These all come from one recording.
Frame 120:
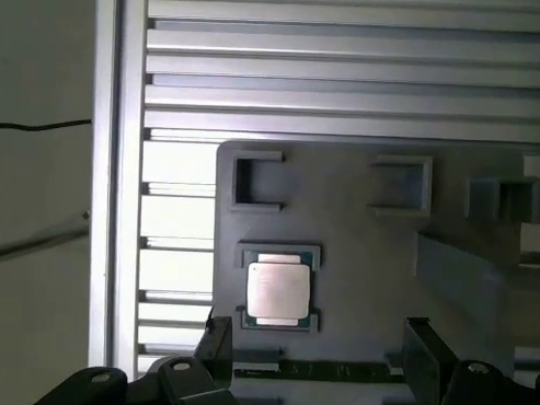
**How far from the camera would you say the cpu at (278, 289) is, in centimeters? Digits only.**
29.4

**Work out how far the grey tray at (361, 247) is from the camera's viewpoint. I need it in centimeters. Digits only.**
30.5

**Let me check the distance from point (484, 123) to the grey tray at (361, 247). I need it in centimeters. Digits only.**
12.6

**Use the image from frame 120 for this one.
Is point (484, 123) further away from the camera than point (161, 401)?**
Yes

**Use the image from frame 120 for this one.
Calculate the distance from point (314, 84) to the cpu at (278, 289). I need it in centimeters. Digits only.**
14.7

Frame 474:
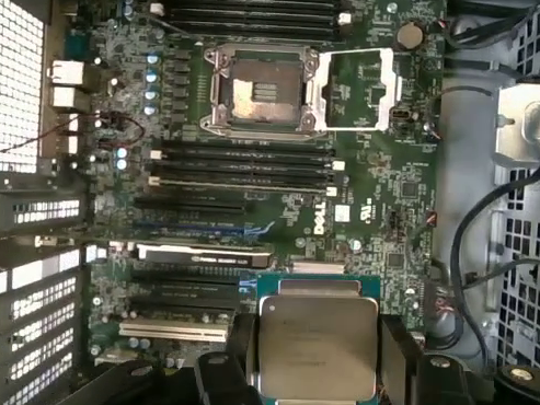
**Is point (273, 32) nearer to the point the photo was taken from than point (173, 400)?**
No

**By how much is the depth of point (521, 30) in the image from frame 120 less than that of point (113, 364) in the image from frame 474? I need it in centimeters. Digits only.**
6.4

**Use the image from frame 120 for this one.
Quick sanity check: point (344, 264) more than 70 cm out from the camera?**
No

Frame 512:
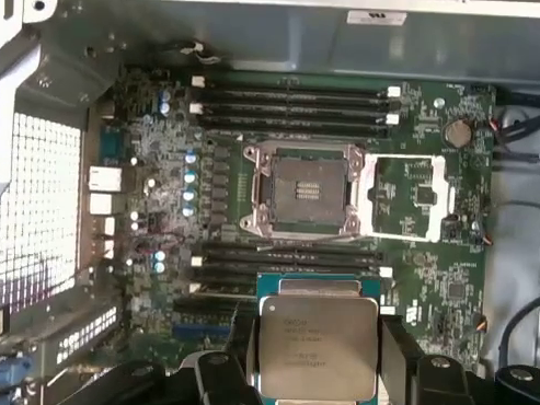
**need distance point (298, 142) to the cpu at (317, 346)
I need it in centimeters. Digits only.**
20.7

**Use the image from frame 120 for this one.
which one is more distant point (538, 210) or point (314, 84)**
point (314, 84)

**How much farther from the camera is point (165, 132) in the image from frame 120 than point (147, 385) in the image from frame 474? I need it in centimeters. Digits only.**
21.9

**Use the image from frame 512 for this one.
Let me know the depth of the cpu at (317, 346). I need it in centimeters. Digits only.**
15.6

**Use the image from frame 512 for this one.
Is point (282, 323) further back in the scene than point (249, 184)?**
No

